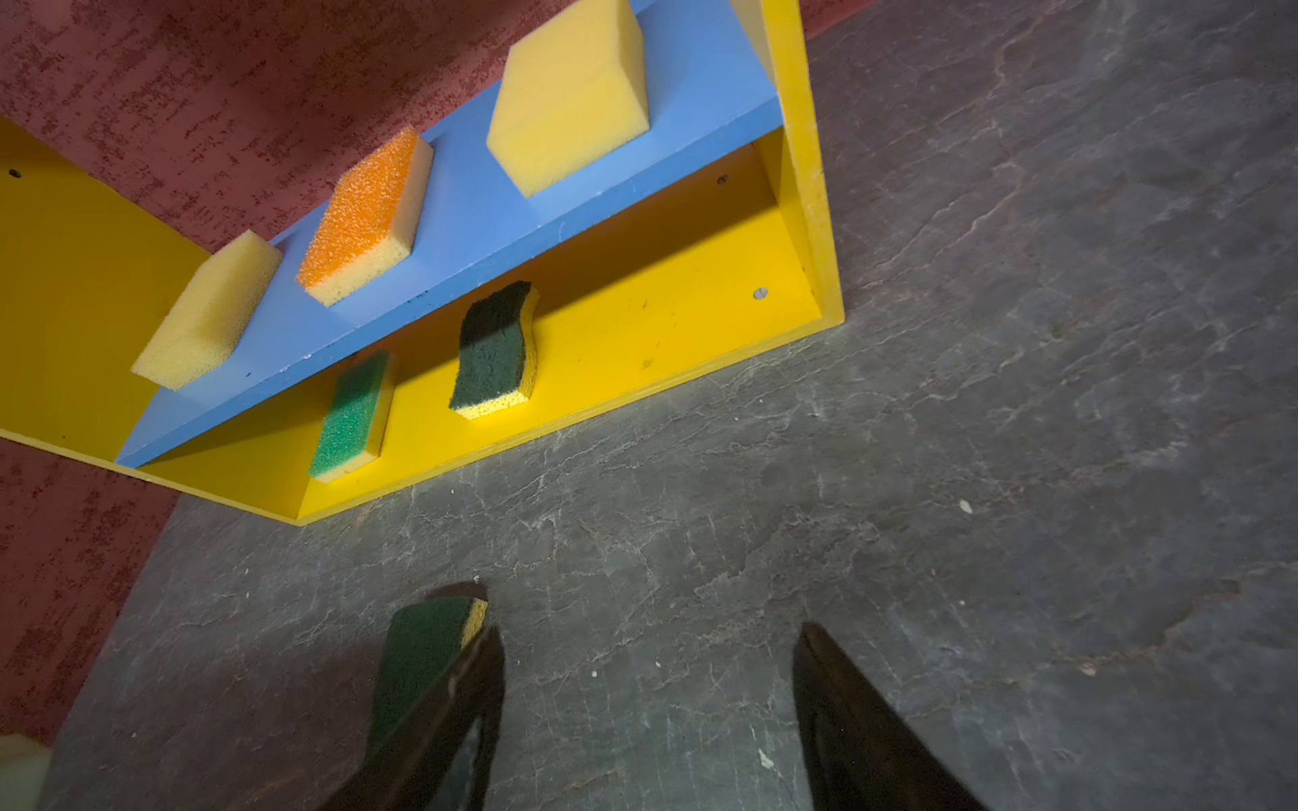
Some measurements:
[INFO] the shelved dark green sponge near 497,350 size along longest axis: 0.11 metres
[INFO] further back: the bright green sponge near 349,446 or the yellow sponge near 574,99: the bright green sponge
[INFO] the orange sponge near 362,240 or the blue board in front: the blue board
